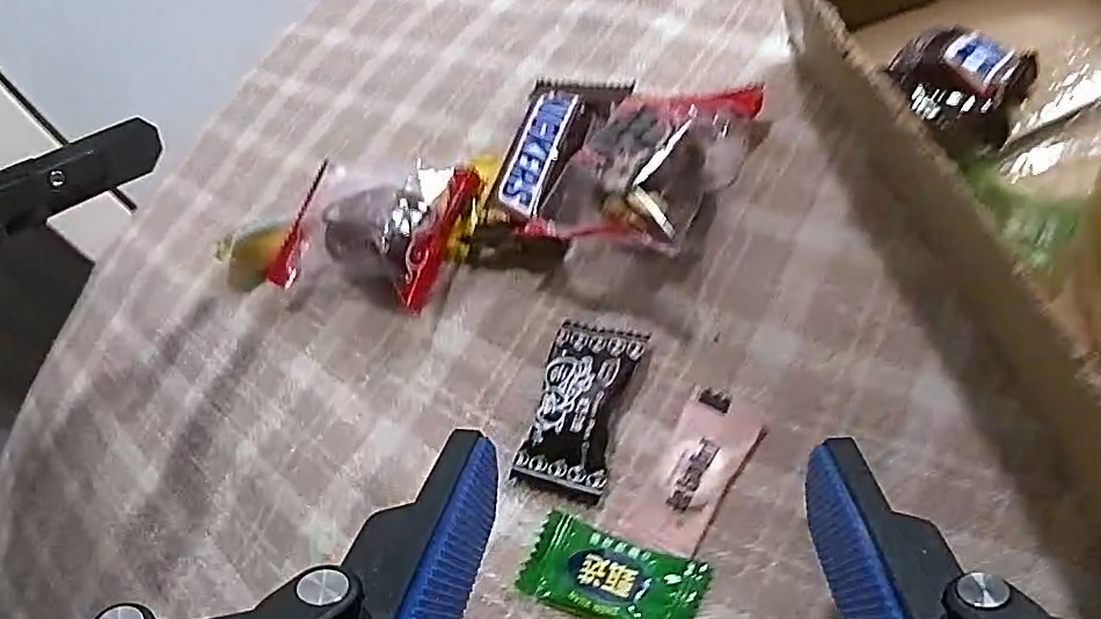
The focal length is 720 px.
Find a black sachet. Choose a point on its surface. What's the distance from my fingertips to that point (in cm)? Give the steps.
Where the fingertips would meet: pixel (651, 465), depth ≈ 12.9 cm
Black sachet: pixel (584, 407), depth ≈ 19.5 cm
Ahead = object depth - fingertip depth = 19.5 - 12.9 = 6.6 cm
Right of the fingertips ≈ -1.8 cm
Down from the fingertips ≈ 0.2 cm
Total distance = √(ahead² + right² + down²) = √(6.6² + (-1.8)² + 0.2²) = 6.8 cm
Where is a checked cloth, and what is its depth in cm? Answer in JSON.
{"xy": [237, 419], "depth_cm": 23.4}
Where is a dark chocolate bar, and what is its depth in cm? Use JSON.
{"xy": [961, 71], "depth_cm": 17.1}
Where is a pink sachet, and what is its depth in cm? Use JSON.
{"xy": [700, 465], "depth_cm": 18.3}
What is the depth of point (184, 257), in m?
0.30
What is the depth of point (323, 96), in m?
0.33
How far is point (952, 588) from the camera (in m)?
0.07
